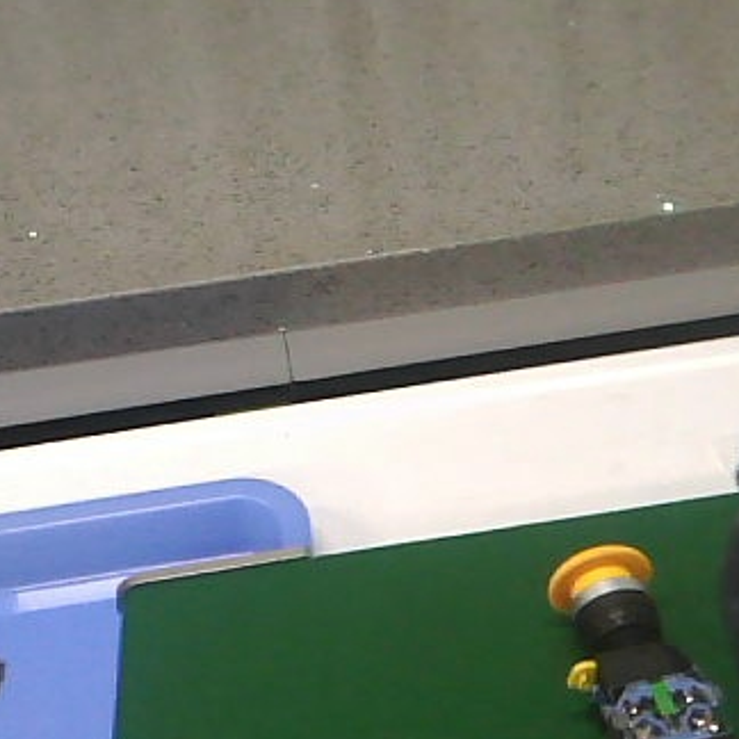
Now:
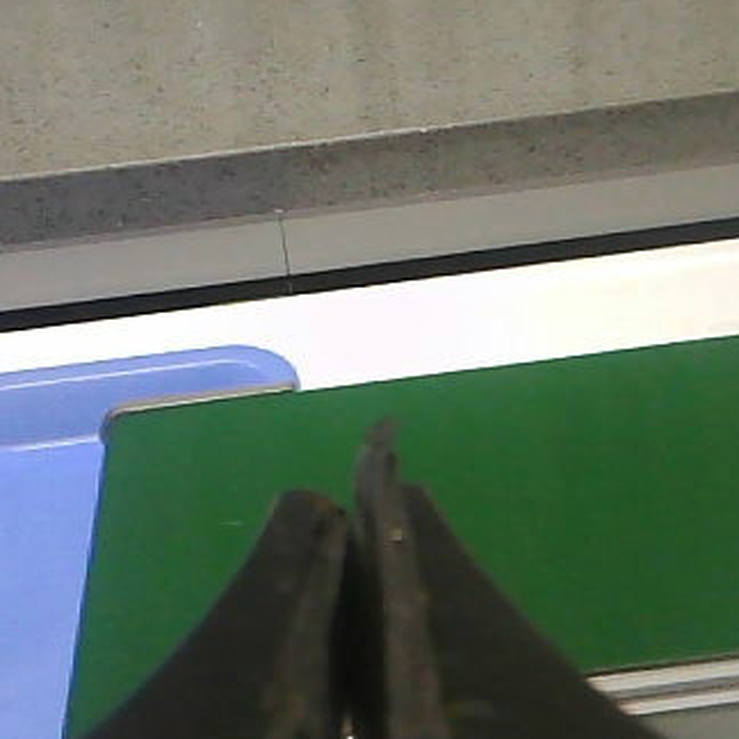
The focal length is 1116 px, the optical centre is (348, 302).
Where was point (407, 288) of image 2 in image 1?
[413, 396]
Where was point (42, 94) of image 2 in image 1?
[38, 203]
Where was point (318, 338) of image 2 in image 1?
[326, 463]
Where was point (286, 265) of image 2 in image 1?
[290, 373]
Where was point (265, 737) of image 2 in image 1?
on the gripper
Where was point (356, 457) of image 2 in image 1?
[375, 640]
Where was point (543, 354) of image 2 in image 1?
[551, 474]
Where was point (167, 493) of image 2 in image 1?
[188, 686]
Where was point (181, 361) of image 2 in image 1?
[191, 500]
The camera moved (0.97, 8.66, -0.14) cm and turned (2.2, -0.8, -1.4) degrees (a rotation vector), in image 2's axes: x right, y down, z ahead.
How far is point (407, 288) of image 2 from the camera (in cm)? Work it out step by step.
Match in image 1: (413, 396)
Lens distortion: small
Corrected for the turn = (413, 396) rotated by (-2.2, 0.8, 1.4) degrees = (426, 441)
Parallax in y = 441 - 288 = 153 px
Pixels from centre = 441 - 302 = 139 px
Depth = (focal length * move down - pixels from centre * move ahead) / parallax = (1116 * 8.66 - 139 * (-0.14)) / 153 = (9664.56 - (-19.46)) / 153 = 9684.02 / 153 = 63.3 cm
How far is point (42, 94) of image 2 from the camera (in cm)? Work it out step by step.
Match in image 1: (38, 203)
Lens distortion: small
Corrected for the turn = (38, 203) rotated by (-2.2, 0.8, 1.4) degrees = (58, 239)
Parallax in y = 239 - 94 = 145 px
Pixels from centre = 239 - 302 = -63 px
Depth = (focal length * move down - pixels from centre * move ahead) / parallax = (1116 * 8.66 - (-63) * (-0.14)) / 145 = (9664.56 - 8.82) / 145 = 9655.74 / 145 = 66.6 cm
